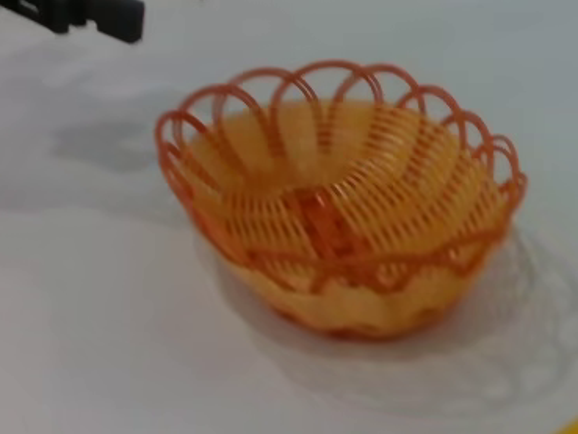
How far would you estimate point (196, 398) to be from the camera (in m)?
0.333

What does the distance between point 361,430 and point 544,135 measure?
0.783 feet

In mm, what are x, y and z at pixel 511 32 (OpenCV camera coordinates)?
(154, -128, 646)

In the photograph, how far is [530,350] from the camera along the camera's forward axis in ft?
1.135

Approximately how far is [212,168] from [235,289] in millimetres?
64

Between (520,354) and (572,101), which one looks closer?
(520,354)

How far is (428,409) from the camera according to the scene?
322 millimetres

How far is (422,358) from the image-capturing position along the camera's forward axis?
346mm

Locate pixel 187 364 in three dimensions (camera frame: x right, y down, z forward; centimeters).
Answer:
(-3.7, 5.3, 34.8)

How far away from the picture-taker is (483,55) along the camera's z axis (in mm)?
606

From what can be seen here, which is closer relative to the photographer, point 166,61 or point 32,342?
point 32,342

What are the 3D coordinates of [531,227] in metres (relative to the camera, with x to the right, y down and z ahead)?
(0.108, 0.005, 0.416)

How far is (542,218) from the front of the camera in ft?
1.381

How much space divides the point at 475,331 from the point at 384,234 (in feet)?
0.200

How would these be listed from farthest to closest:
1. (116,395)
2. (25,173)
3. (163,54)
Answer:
(163,54) > (25,173) > (116,395)

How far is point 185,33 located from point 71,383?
14.98 inches

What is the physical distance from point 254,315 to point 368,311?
0.172 ft

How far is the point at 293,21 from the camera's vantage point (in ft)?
2.261

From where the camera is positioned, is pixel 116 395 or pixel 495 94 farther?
pixel 495 94

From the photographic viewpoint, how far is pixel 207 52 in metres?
0.637

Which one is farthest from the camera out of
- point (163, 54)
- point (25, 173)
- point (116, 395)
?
point (163, 54)

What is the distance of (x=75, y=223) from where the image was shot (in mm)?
438

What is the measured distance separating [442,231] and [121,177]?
0.566ft
